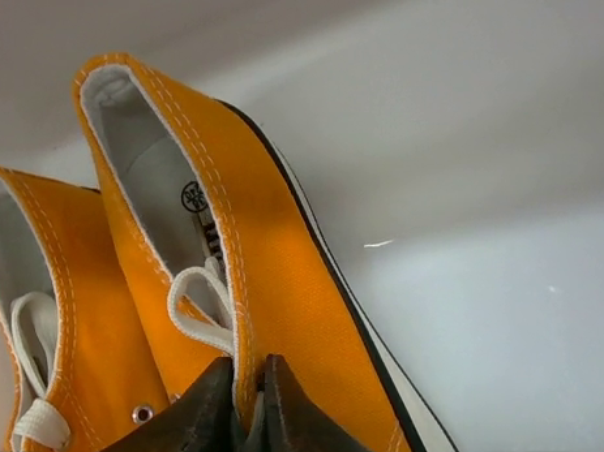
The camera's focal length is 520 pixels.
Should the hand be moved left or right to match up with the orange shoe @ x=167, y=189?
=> Left.
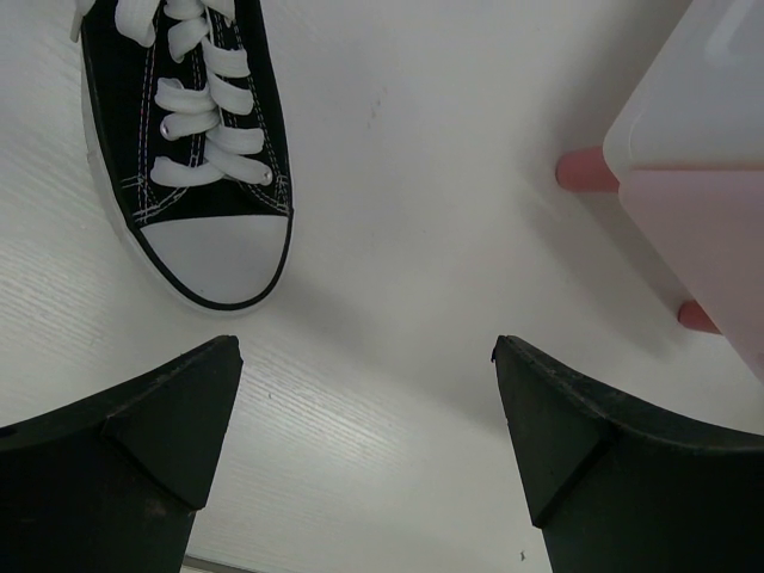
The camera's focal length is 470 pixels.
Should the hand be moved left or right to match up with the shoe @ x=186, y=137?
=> Left.
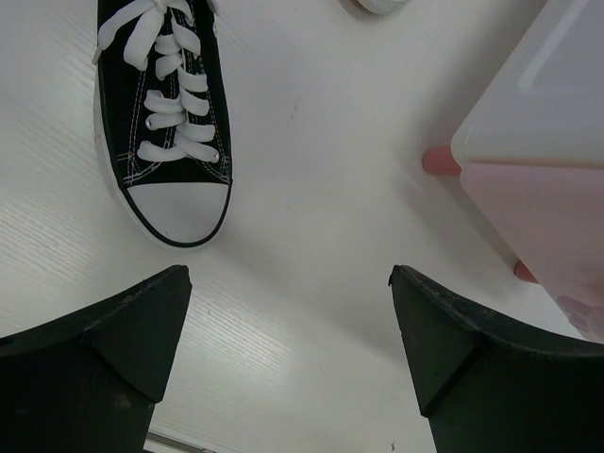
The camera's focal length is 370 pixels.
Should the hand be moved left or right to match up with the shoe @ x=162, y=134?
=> Left.
